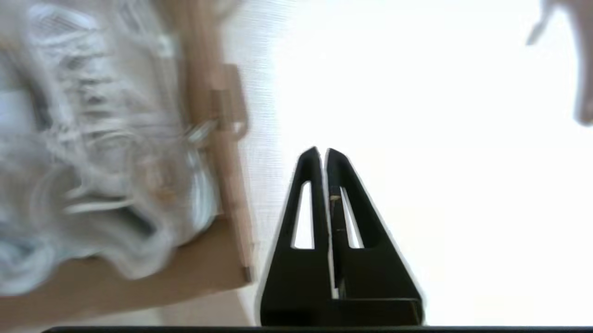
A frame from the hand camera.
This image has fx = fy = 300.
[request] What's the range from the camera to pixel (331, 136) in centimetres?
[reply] About 36.5 cm.
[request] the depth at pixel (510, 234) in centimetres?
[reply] About 47.7 cm.
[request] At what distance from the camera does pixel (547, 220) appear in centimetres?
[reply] About 47.4 cm.
